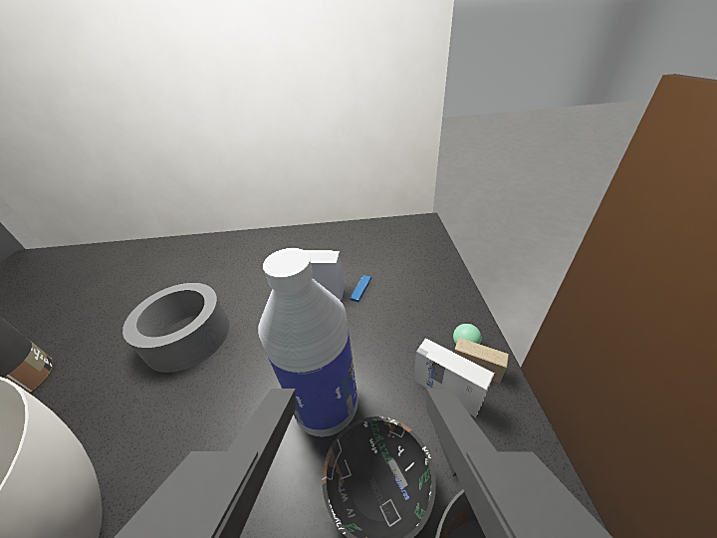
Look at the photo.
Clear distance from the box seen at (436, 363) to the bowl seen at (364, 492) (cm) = 5.7
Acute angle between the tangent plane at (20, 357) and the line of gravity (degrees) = 0
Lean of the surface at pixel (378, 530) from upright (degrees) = 48
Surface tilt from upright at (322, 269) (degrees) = 0
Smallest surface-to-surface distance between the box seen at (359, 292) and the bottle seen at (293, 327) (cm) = 11.2
